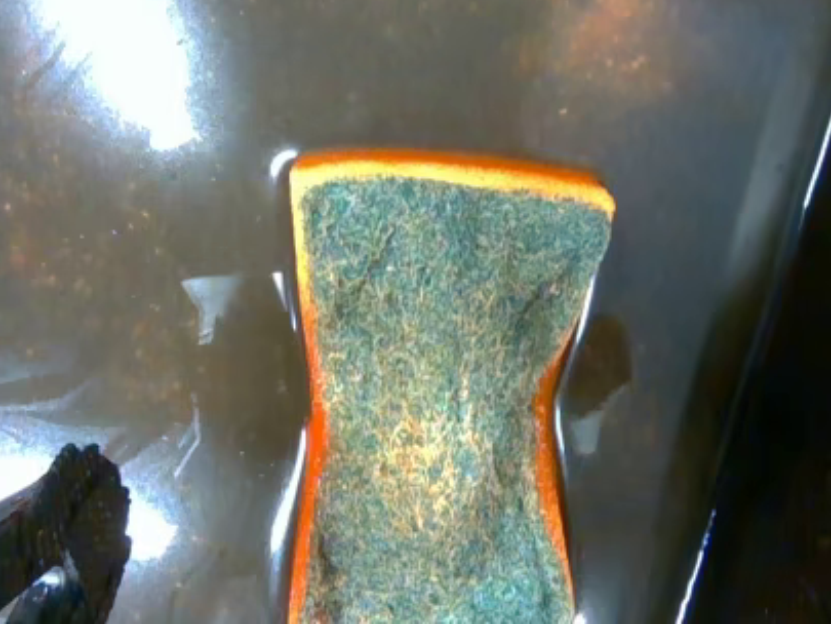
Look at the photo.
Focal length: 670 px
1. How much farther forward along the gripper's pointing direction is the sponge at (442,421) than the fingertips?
0.017 meters forward.
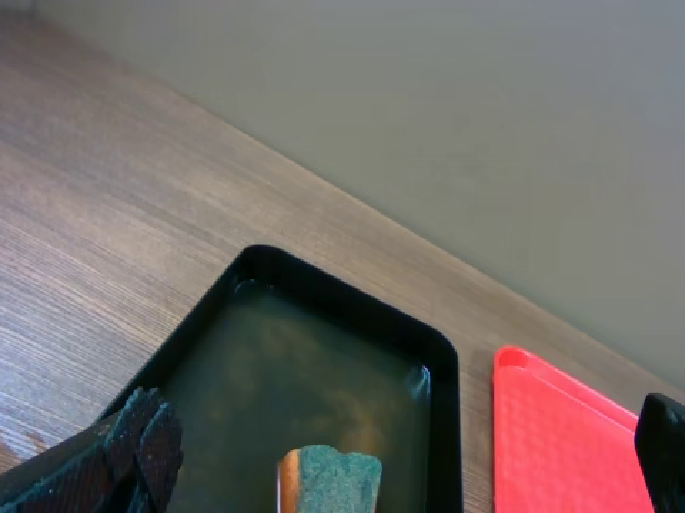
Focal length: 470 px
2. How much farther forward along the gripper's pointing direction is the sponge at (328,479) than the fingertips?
0.091 meters forward.
